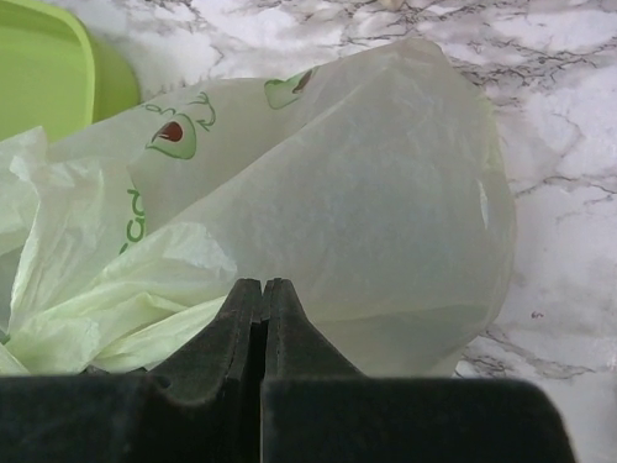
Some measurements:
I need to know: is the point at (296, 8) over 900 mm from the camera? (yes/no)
No.
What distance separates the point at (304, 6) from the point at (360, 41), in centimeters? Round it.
6 cm or so.
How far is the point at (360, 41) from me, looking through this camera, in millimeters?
Around 365 mm.
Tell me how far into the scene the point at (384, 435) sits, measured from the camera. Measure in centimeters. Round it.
It's 3 cm away.
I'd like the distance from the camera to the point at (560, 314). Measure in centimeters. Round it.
Roughly 32 cm from the viewpoint.
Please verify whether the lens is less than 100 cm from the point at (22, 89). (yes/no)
Yes.
